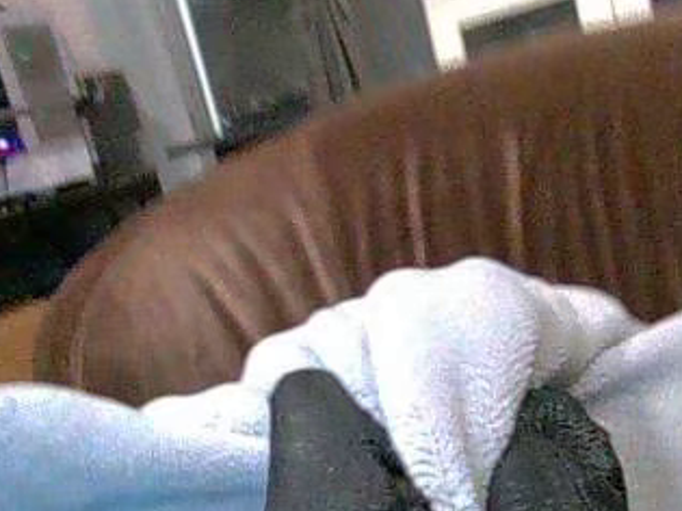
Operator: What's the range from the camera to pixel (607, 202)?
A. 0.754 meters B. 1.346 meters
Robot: A
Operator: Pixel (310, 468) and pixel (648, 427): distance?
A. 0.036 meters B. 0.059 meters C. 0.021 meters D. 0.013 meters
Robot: B
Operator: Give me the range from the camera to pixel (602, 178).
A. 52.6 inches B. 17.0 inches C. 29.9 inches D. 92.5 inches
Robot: C
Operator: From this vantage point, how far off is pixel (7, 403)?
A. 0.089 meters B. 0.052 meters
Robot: A
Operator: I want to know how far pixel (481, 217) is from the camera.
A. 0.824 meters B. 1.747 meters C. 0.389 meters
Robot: A
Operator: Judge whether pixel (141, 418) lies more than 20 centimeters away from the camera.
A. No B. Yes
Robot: A
